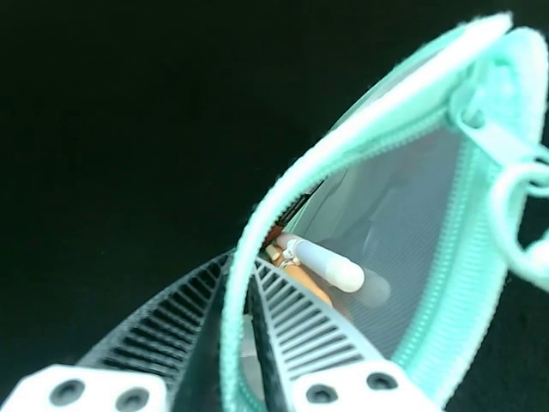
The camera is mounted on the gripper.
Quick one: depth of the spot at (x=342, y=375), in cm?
Around 7.5 cm.

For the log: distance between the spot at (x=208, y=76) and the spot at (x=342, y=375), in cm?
Best guess: 19.1 cm.

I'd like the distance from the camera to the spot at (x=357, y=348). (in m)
The depth is 0.086 m.

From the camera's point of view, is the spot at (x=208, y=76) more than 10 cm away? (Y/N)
Y

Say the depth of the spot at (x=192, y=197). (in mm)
It's roughly 231 mm from the lens.

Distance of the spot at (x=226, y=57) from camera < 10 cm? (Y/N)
N

